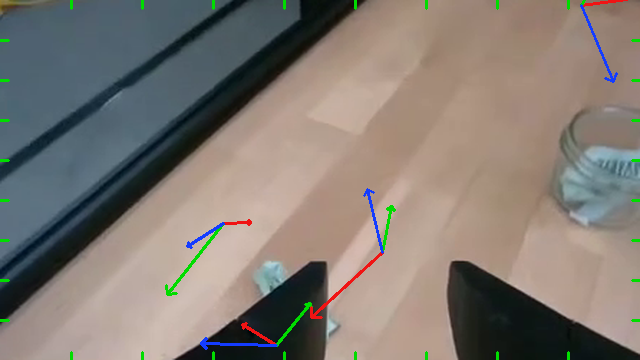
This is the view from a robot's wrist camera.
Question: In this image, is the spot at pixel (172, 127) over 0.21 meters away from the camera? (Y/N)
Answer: Y

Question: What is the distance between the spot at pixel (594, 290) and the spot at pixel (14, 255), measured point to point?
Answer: Somewhere around 0.341 meters.

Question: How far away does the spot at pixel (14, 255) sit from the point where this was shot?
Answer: Roughly 0.272 meters.

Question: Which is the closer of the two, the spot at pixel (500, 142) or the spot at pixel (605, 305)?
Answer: The nearer one is the spot at pixel (605, 305).

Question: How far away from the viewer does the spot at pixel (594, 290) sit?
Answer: Depth: 0.265 meters.

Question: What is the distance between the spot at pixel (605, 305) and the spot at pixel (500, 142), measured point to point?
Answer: Close to 0.140 meters.

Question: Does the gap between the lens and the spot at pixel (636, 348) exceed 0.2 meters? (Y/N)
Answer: Y

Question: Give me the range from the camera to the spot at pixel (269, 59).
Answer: Approximately 0.410 meters.

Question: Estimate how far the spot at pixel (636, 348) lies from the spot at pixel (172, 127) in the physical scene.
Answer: Straight line: 0.326 meters.

